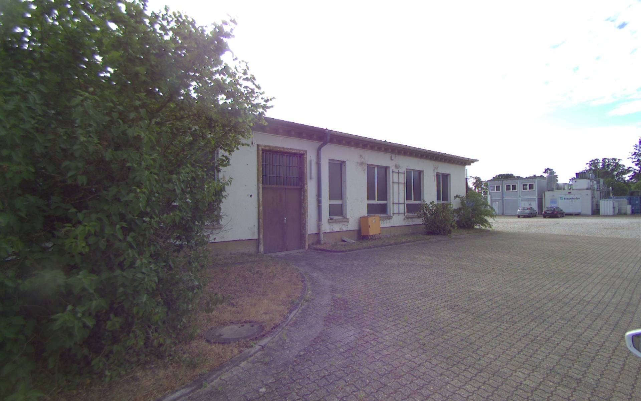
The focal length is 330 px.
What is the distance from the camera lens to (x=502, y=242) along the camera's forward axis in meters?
12.8

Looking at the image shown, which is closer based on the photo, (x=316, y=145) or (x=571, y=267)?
(x=571, y=267)

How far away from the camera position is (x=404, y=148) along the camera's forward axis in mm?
15487

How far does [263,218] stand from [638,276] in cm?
951

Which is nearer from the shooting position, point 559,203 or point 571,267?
point 571,267

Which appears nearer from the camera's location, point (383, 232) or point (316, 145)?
point (316, 145)

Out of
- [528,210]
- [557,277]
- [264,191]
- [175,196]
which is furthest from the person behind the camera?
[528,210]

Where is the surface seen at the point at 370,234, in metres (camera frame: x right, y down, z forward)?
(2.07, 1.32, 14.28)

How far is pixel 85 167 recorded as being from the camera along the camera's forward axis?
284 cm

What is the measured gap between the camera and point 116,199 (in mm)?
2723

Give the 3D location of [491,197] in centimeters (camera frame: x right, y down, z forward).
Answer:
(2902, -95, 5652)

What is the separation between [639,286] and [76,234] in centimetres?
894

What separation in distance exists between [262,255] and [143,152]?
23.1 ft

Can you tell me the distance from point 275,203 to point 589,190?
5444 cm

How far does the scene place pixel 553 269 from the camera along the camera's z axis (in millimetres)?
8060

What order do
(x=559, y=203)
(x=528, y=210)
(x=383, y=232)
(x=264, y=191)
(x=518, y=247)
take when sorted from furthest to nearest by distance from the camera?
1. (x=559, y=203)
2. (x=528, y=210)
3. (x=383, y=232)
4. (x=518, y=247)
5. (x=264, y=191)

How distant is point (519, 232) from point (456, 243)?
21.5 ft

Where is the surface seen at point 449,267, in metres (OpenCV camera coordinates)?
(3.13, 1.54, 8.13)

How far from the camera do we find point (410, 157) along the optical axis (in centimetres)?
1650

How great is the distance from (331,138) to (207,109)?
28.7 ft

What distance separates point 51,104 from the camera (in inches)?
145

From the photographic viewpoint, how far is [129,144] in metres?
2.91

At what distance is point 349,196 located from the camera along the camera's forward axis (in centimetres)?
1345
